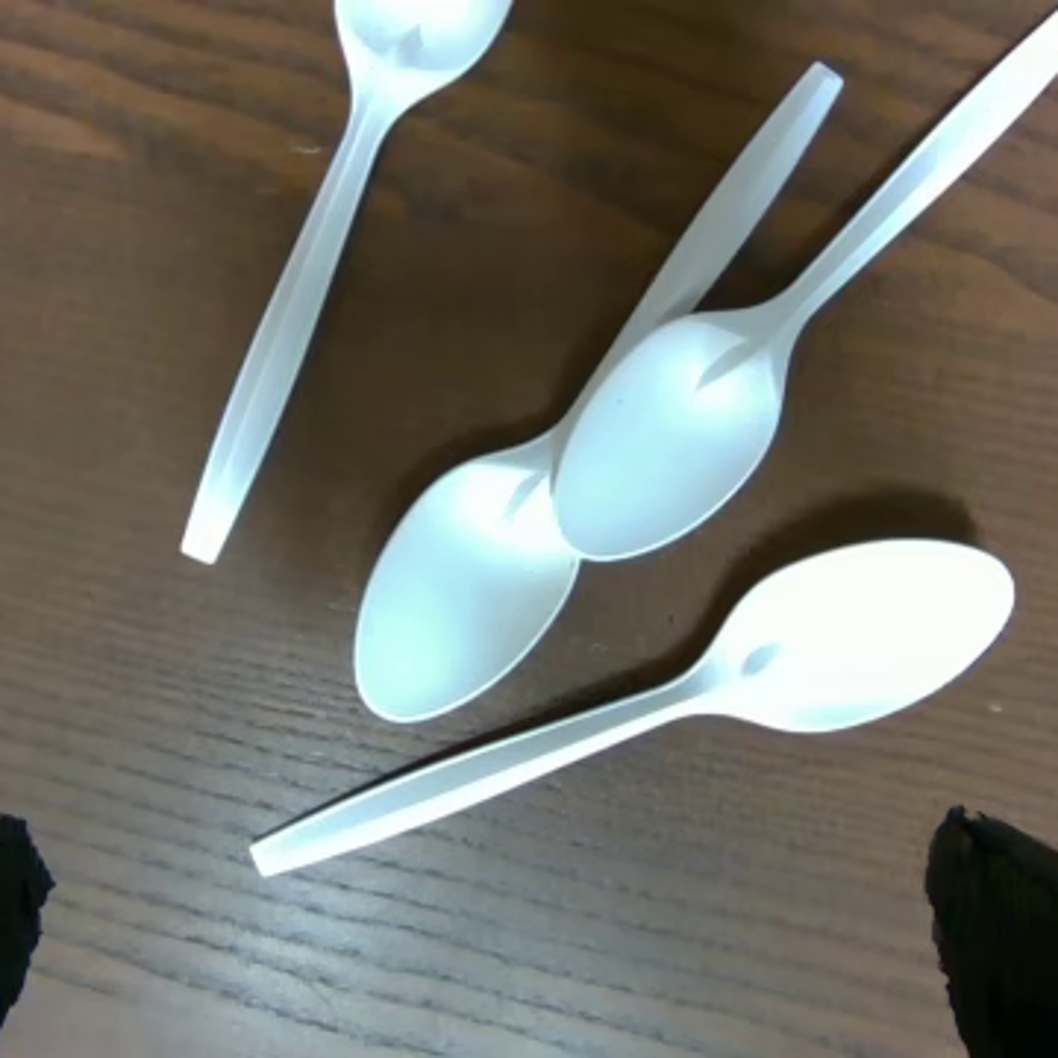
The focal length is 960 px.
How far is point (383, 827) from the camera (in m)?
0.207
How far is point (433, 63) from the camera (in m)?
0.199
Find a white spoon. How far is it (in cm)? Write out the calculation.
Pixel: (862, 627)
Edges: (298, 820), (1012, 582)
Span in the image = √((1012 - 298)² + (820 - 582)²) = 753 px
Real span ≈ 15.7 cm
Depth = focal length · real span / span in the image = 960 · 15.7 / 753 = 20.0 cm
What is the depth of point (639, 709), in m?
0.203
